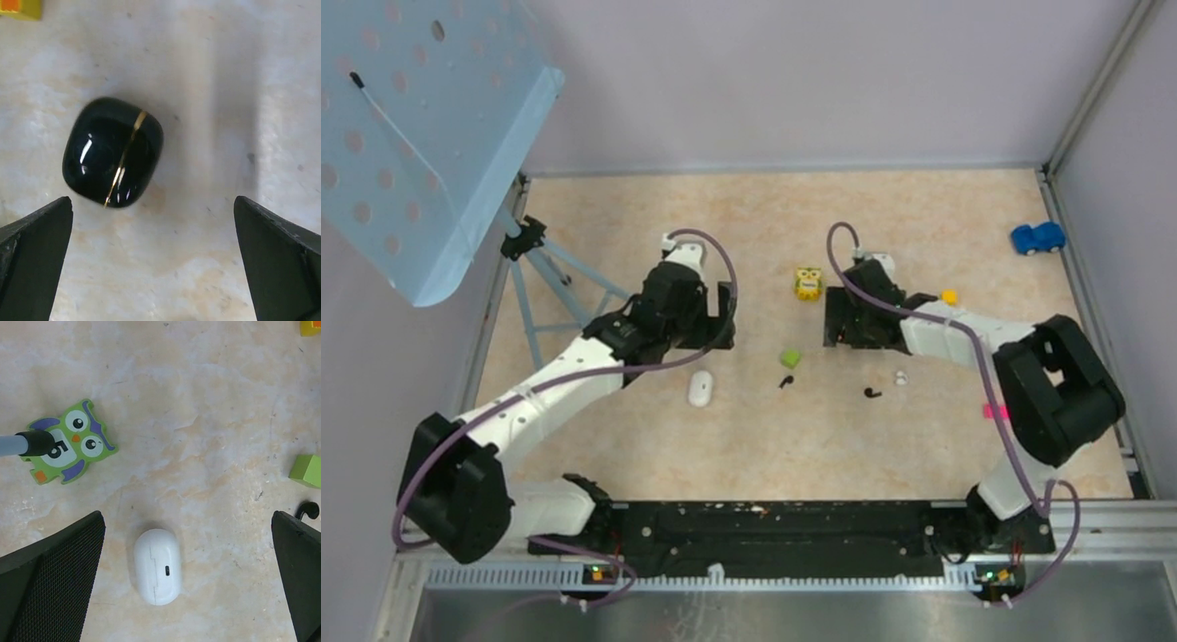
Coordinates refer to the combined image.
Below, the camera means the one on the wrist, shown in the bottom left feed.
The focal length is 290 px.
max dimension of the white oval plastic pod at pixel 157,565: 2.6 inches
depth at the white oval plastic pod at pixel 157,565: 9.6 inches
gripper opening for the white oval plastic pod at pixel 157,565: 1.5 inches
